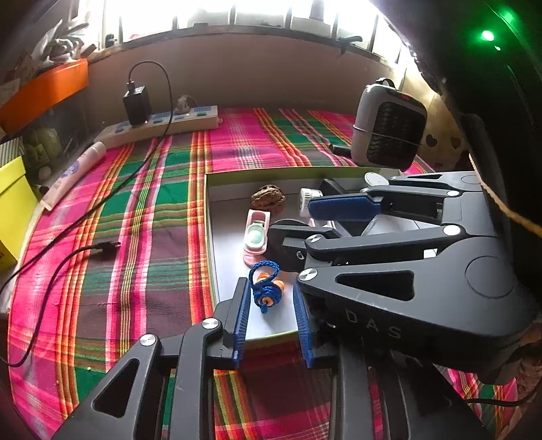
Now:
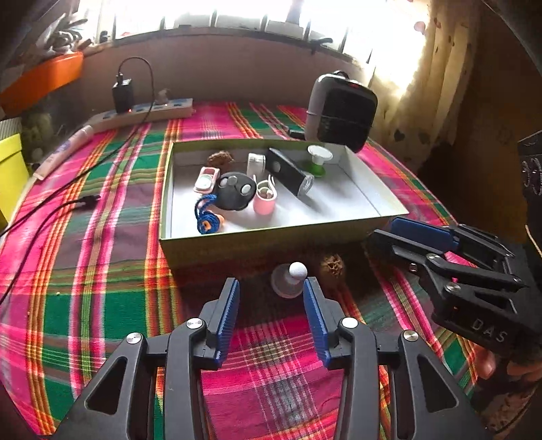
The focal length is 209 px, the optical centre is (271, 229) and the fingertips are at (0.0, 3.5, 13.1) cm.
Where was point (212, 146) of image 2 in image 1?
[256, 176]
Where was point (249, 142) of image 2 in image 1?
[299, 171]
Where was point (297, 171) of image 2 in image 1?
[360, 213]
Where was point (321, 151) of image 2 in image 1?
[379, 180]
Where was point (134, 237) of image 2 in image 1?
[171, 307]
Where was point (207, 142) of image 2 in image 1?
[249, 172]
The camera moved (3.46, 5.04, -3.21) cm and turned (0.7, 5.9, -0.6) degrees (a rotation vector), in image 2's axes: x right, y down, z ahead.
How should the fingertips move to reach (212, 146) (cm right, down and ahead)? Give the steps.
Match in image 1: (256, 176)
Lens distortion: too large to triangulate
Estimated depth ≈ 22.6 cm
Right of the camera ≈ -6.9 cm
Down from the camera ≈ -9.9 cm
Offset = (right, down, depth) - fingertips = (-6.9, -9.9, 22.6) - (0.0, 3.5, 13.1) = (-6.9, -13.4, 9.5) cm
Is that point where the fingertips would close? no
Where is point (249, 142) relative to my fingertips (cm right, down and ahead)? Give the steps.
Match in image 1: (299, 171)
Lens distortion: too large to triangulate
Estimated depth ≈ 23.7 cm
Right of the camera ≈ -2.7 cm
Down from the camera ≈ -10.6 cm
Offset = (right, down, depth) - fingertips = (-2.7, -10.6, 23.7) - (0.0, 3.5, 13.1) = (-2.7, -14.1, 10.6) cm
Is that point where the fingertips would close? no
